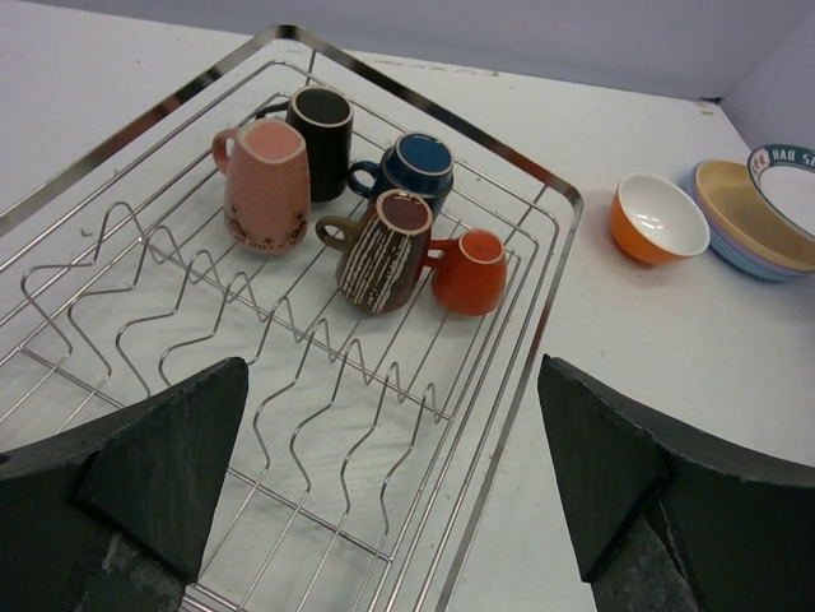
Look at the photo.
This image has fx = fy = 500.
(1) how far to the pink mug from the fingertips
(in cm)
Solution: 24.8 cm
